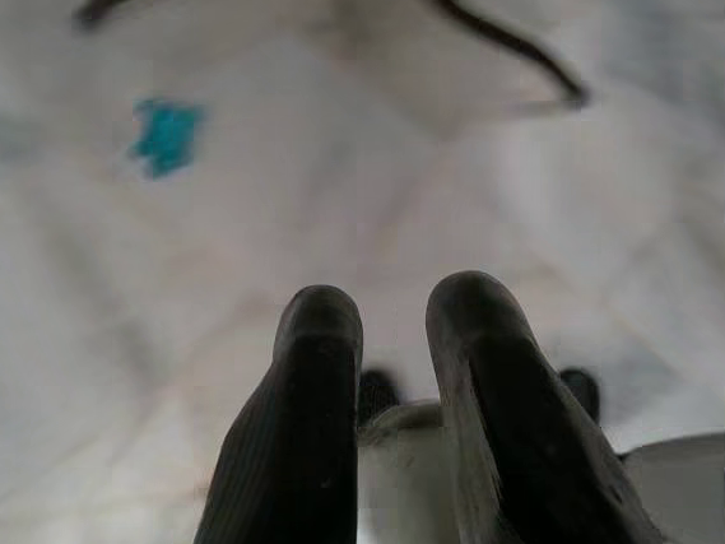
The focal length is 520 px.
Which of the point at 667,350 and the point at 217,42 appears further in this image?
the point at 217,42

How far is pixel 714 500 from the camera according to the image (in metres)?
0.315

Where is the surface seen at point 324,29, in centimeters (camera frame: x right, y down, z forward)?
(-5.5, -35.1, 75.6)

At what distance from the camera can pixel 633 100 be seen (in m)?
0.772

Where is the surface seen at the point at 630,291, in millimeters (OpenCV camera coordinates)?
(343, 25, 660)

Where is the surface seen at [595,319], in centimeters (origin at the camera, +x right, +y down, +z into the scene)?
(29.2, 5.9, 64.4)

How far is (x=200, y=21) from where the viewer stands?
0.739 metres

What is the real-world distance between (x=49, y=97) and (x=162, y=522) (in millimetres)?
593

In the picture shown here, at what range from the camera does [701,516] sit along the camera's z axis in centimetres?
31.0

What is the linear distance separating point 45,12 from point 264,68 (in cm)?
33.1

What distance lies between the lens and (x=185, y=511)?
2.006 ft

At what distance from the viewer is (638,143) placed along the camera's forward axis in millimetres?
759

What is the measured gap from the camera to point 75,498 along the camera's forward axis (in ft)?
2.005

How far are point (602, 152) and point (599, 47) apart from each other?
166 millimetres

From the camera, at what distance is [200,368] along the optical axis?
0.622 meters

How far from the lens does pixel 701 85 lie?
0.783 meters

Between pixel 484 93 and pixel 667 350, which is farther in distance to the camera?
pixel 484 93

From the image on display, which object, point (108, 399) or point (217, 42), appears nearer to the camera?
point (108, 399)

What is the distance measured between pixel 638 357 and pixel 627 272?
11.0 cm

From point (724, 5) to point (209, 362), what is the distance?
3.000 feet

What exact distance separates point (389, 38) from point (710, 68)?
1.610ft
